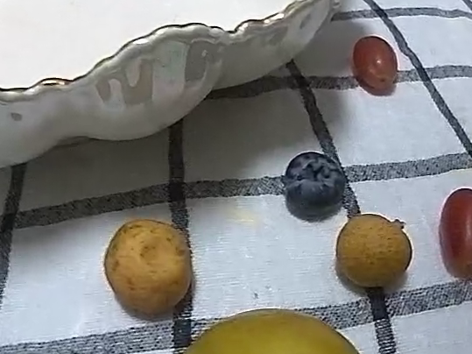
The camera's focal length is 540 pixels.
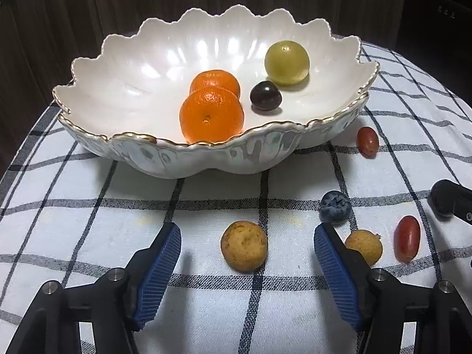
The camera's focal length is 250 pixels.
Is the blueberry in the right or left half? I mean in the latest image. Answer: right
